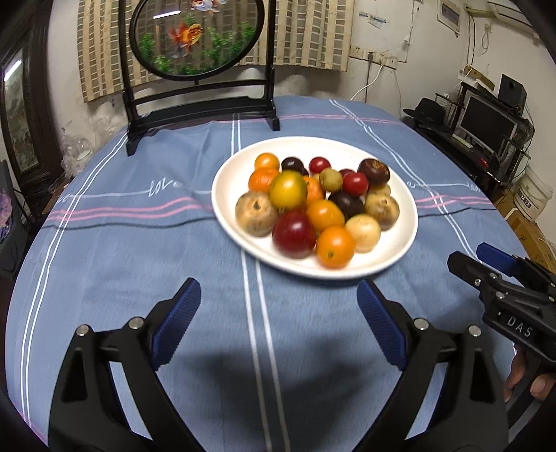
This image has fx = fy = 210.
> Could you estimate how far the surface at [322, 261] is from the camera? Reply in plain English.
Along the camera's viewing axis, the surface at [322, 261] is 7.2 in out.
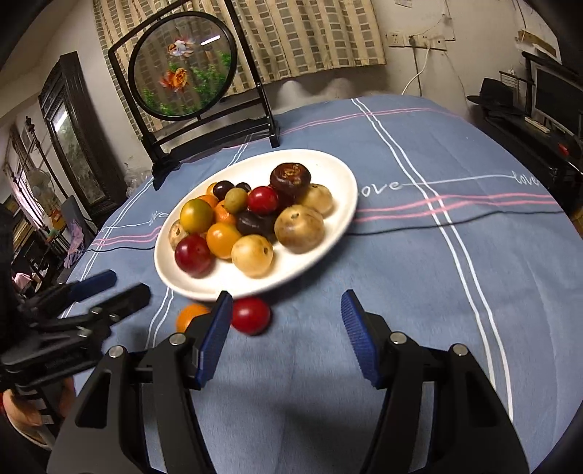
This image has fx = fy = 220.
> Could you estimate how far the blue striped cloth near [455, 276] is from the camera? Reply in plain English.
Along the camera's viewing axis, the blue striped cloth near [455, 276] is 5.8 in out.
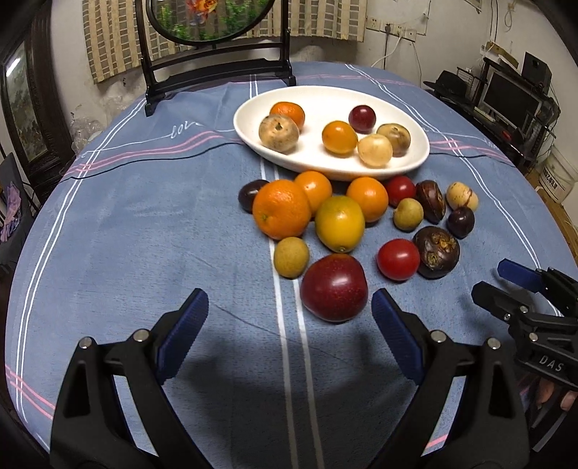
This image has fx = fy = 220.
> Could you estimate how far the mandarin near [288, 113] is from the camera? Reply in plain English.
Along the camera's viewing axis, the mandarin near [288, 113] is 9.4 in out.
